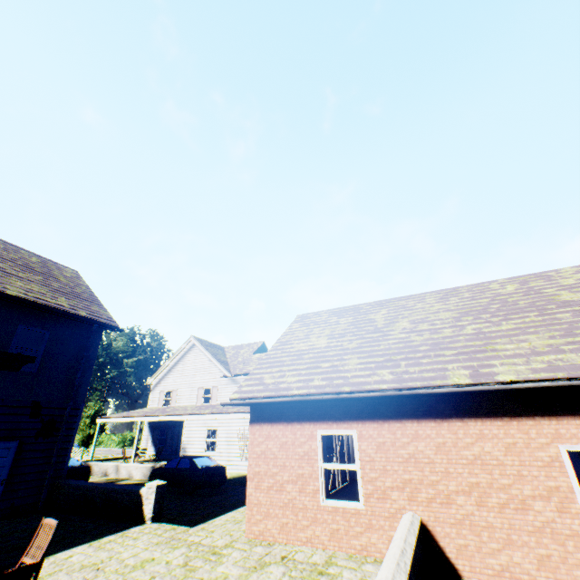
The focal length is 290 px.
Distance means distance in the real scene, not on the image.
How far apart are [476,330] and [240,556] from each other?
26.9ft

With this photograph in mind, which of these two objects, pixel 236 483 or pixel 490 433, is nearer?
pixel 490 433

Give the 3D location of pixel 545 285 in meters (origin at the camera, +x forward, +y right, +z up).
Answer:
(9.91, 8.71, 0.14)

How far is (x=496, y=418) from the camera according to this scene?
20.1ft

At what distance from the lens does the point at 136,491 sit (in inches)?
359

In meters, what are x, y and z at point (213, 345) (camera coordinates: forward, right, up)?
(32.25, -8.52, -6.20)

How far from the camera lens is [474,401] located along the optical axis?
638 centimetres

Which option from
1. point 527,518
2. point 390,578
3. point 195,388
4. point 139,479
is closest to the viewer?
point 390,578

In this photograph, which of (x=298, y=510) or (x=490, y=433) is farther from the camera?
(x=298, y=510)

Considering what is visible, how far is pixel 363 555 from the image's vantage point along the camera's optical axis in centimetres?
620

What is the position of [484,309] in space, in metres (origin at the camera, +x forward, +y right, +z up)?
(9.52, 6.38, -0.64)

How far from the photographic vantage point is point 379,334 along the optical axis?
9.98m

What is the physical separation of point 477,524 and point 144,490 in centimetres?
899

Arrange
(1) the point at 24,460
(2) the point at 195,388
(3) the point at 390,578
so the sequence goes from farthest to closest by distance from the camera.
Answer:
(2) the point at 195,388 → (1) the point at 24,460 → (3) the point at 390,578

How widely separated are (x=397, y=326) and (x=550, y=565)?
6263mm

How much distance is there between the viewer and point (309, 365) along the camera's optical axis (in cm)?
927

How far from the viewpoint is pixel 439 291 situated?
12375mm

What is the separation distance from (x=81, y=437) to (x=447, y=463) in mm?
43937

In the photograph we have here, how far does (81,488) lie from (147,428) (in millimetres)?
21195

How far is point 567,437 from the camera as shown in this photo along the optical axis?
5.55 meters

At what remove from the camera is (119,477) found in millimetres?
20109

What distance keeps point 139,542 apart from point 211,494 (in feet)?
27.6

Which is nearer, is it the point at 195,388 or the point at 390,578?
the point at 390,578
